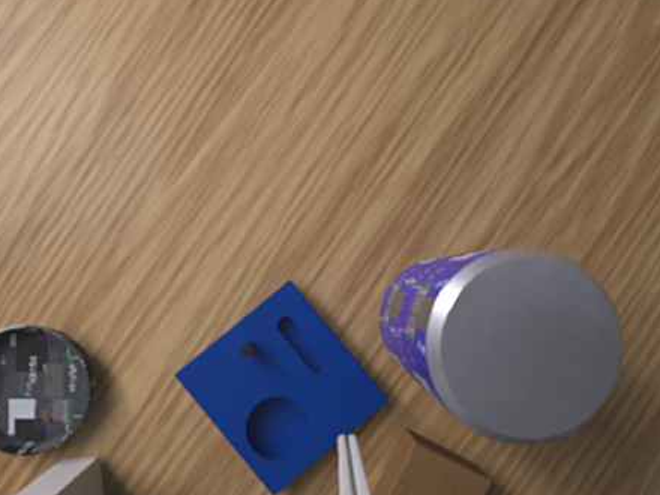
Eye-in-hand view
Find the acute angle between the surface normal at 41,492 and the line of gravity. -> roughly 90 deg
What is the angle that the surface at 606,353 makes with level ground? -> roughly 0 deg
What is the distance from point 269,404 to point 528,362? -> roughly 15.6 centimetres
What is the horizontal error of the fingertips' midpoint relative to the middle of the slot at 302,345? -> roughly 1.9 centimetres
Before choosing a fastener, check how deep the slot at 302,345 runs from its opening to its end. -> roughly 0.8 centimetres
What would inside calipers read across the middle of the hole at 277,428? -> roughly 3.7 centimetres
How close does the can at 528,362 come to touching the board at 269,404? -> roughly 1.7 centimetres
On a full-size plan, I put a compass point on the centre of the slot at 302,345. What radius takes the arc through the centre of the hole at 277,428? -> roughly 5.0 centimetres
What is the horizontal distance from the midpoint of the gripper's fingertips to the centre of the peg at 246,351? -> roughly 4.6 centimetres
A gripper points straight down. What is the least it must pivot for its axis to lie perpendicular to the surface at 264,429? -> roughly 0 deg
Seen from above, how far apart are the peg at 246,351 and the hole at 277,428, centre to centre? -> roughly 5.0 centimetres
